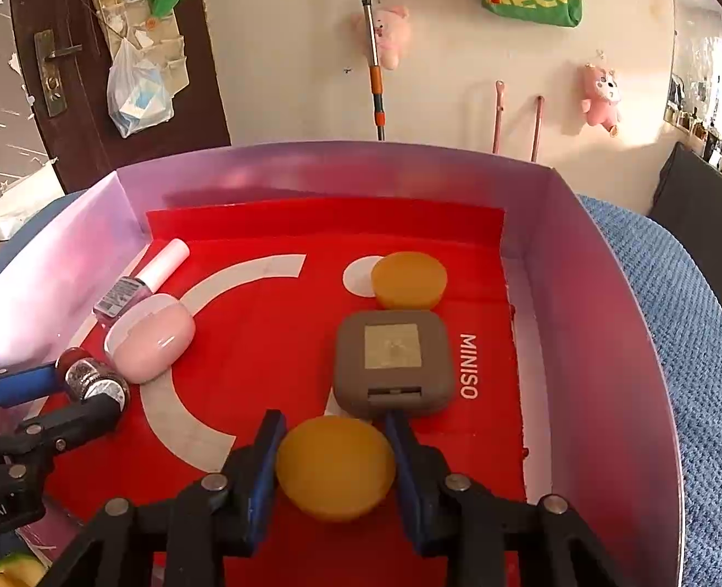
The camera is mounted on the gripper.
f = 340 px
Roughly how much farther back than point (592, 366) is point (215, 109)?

about 103.9 centimetres

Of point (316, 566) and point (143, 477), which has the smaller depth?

point (316, 566)

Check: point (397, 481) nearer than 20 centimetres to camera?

yes

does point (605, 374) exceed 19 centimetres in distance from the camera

no

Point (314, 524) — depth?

about 9.9 centimetres

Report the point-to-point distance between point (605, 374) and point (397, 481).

about 8.0 centimetres

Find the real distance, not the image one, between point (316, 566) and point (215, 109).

about 147.4 centimetres

